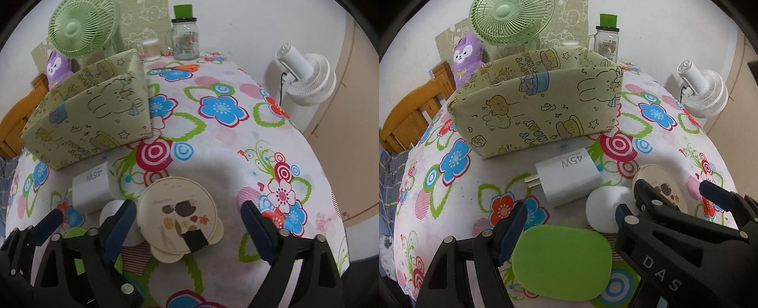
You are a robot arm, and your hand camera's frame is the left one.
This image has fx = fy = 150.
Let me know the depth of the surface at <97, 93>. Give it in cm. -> roughly 11.2 centimeters
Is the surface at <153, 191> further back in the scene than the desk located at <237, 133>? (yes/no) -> no
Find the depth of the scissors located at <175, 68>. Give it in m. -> roughly 0.323 meters
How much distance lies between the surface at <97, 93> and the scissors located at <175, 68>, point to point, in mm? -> roughly 281 millimeters
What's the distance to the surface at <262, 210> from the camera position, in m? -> roughly 0.133 meters
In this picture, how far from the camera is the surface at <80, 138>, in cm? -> roughly 14.5 centimeters
